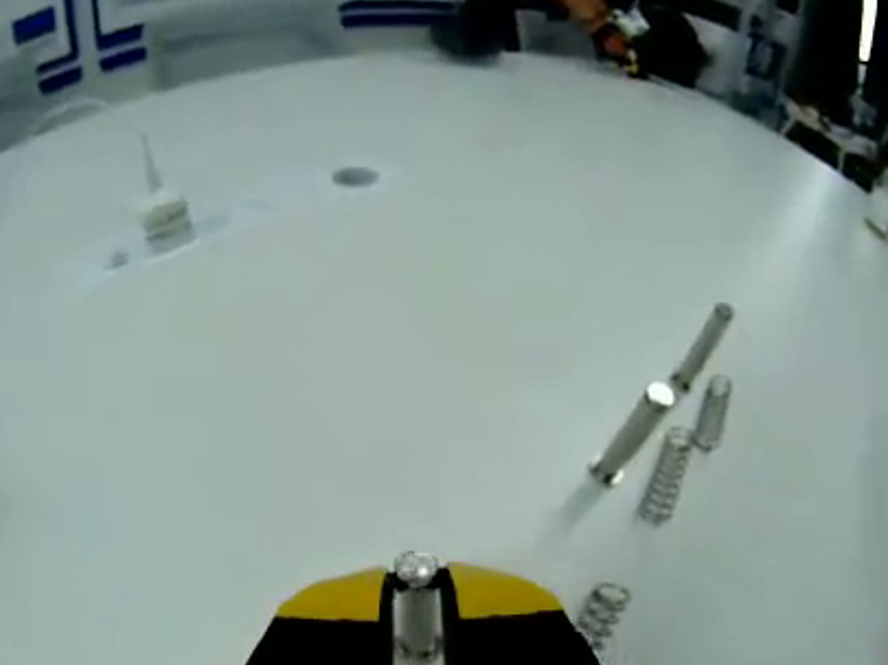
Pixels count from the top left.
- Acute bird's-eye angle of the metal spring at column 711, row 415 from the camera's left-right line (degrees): 55
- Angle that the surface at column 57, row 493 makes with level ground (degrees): 0
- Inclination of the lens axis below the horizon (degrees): 43
